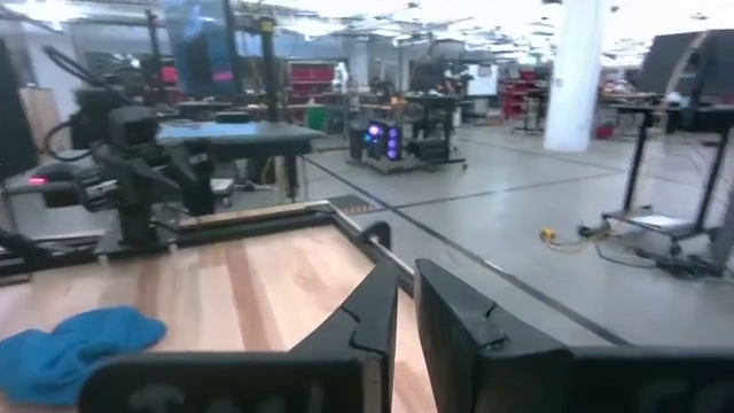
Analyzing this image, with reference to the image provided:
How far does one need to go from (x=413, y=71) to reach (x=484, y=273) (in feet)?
12.088

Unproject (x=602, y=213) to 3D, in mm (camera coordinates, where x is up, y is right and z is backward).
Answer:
(-49, 2006, -3156)

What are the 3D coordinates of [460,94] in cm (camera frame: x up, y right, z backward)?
(158.3, 128.7, -517.5)

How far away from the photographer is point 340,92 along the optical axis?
5419 mm

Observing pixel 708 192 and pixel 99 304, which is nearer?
pixel 99 304

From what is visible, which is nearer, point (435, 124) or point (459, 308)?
point (459, 308)

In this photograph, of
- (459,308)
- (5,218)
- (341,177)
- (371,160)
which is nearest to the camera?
(459,308)

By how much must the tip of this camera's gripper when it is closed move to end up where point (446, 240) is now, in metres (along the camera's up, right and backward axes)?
(-0.235, 0.609, -2.826)

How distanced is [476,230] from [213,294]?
9.313 feet

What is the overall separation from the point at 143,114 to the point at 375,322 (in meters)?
0.558

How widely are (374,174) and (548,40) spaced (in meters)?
3.778

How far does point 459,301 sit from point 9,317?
2.128ft

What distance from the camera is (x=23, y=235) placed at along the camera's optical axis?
0.595 meters

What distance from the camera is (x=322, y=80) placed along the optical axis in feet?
17.543

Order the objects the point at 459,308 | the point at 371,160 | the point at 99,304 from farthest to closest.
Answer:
1. the point at 371,160
2. the point at 99,304
3. the point at 459,308

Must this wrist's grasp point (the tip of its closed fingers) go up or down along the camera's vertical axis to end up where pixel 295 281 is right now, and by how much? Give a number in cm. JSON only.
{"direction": "down", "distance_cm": 9.5}

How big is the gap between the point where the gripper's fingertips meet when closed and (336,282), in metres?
0.473

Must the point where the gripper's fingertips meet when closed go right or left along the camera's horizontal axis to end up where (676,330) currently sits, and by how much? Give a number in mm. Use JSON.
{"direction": "right", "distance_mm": 1555}

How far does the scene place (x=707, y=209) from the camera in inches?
105.15

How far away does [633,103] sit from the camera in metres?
2.606

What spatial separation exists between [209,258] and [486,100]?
6.503 m

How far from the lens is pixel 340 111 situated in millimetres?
5552

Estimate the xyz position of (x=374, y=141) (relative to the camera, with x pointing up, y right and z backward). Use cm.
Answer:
(91.3, 8.7, -511.6)

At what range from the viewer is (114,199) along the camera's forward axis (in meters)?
0.498

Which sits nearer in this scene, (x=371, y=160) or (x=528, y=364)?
(x=528, y=364)

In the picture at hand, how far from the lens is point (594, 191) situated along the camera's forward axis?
4.186 meters

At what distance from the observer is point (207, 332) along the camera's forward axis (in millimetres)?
454
